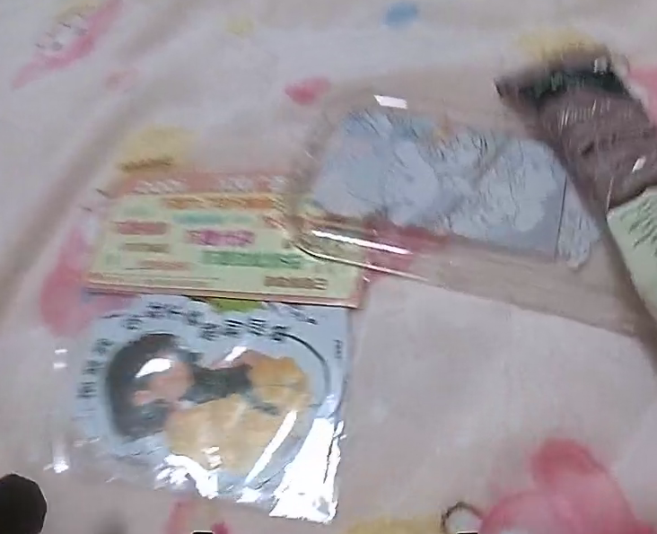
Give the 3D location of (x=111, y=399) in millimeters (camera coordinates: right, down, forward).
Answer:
(-74, 42, 174)

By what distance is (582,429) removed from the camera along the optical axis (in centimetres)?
13.0

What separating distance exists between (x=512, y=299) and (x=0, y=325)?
20.2cm

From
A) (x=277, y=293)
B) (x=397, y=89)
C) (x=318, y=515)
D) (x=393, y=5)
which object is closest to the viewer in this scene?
(x=318, y=515)

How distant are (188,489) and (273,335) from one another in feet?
0.178

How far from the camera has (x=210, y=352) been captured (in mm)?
173

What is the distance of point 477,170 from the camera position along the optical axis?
18.1cm

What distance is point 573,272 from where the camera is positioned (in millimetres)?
154

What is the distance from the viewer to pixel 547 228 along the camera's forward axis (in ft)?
0.536

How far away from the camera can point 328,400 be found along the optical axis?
15.6cm

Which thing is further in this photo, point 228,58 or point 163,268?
point 228,58

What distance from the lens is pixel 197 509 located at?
0.149 metres

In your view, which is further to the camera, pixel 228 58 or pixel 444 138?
pixel 228 58

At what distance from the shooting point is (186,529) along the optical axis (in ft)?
0.479

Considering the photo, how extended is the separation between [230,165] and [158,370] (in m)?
0.083

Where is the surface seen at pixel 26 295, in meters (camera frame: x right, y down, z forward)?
(-0.128, 0.006, 0.211)

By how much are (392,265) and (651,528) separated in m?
0.106

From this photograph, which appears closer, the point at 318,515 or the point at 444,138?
the point at 318,515

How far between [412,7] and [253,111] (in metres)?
0.096

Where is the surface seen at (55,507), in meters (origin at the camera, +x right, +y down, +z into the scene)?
(-0.096, 0.078, 0.162)

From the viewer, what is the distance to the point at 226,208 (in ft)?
0.655

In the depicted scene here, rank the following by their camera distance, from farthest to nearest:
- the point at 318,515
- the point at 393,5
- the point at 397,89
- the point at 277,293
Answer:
the point at 393,5
the point at 397,89
the point at 277,293
the point at 318,515

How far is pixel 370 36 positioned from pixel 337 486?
19.4cm
